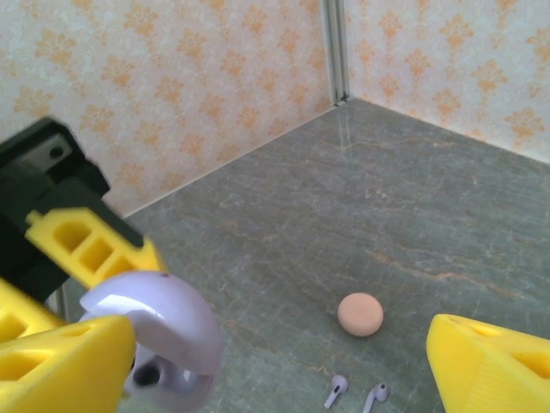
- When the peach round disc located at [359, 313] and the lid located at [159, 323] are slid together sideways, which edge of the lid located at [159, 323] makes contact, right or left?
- right
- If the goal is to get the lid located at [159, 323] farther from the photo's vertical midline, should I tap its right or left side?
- right
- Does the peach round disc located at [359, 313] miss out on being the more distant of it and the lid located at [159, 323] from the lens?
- no
